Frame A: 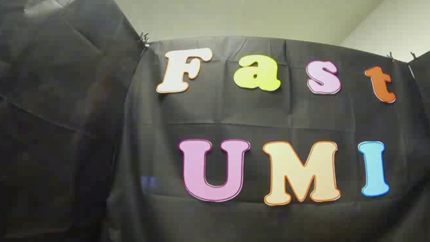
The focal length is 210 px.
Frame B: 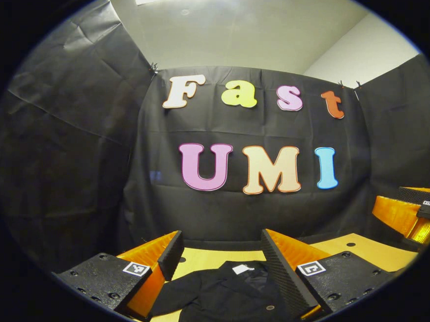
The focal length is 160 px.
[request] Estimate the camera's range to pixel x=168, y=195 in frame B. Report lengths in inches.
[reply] 33.6
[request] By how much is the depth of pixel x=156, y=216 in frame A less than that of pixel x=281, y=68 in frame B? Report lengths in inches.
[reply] 47.1
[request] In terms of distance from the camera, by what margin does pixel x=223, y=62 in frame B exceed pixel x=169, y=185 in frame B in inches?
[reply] 47.4
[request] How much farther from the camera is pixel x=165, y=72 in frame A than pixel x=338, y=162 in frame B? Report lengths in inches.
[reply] 14.4
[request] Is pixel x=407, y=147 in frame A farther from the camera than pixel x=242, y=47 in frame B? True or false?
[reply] false
